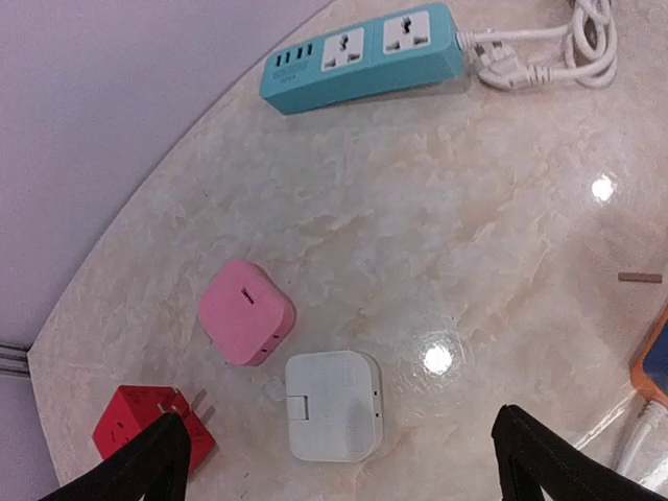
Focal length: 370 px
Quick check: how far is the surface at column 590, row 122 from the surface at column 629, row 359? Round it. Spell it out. fifteen centimetres
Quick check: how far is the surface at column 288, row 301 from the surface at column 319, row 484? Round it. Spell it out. twelve centimetres
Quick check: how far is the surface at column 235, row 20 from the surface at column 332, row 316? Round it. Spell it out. twenty-nine centimetres
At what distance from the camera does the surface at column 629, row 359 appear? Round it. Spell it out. fifteen centimetres
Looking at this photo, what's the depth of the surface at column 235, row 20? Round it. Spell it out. thirty centimetres
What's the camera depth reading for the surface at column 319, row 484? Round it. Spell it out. twenty centimetres
